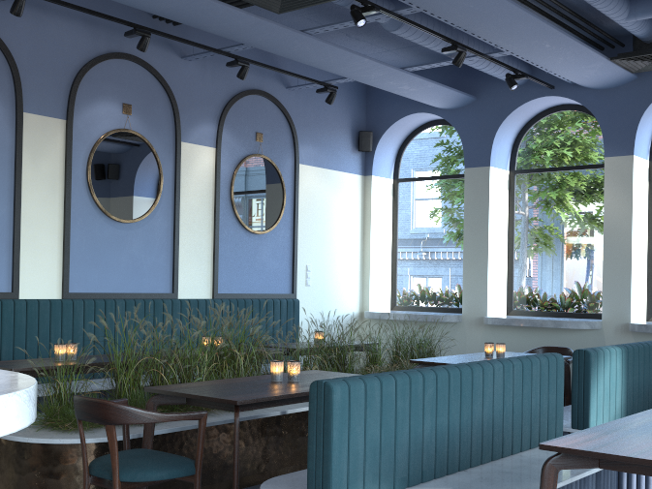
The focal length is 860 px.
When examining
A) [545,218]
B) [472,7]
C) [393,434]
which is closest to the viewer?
[393,434]

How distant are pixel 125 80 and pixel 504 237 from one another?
465 centimetres

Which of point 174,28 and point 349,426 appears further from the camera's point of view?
point 174,28

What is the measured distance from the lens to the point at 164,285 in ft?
26.8

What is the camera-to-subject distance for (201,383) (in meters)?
4.74

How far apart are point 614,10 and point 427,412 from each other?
15.1 ft

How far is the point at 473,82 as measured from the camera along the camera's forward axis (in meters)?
9.89

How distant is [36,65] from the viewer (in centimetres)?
712

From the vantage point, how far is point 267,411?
223 inches

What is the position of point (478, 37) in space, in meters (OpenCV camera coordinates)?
(1.31, -1.79, 7.52)

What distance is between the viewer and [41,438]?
14.8ft

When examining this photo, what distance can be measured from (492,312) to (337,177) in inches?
95.3

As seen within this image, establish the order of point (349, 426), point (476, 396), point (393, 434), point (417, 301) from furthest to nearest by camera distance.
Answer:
point (417, 301)
point (476, 396)
point (393, 434)
point (349, 426)

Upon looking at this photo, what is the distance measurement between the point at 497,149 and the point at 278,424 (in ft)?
17.1

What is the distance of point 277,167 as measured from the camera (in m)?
9.44

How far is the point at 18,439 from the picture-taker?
453 centimetres

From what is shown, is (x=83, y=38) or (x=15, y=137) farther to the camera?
(x=83, y=38)

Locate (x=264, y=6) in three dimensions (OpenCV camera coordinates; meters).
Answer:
(-0.47, -1.83, 6.67)

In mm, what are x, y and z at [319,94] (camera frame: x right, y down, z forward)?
(-81, -1747, 10076)

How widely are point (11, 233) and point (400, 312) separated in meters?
4.95

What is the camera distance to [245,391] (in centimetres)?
445

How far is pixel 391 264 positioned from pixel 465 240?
1.43m

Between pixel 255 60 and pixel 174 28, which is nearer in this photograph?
pixel 174 28
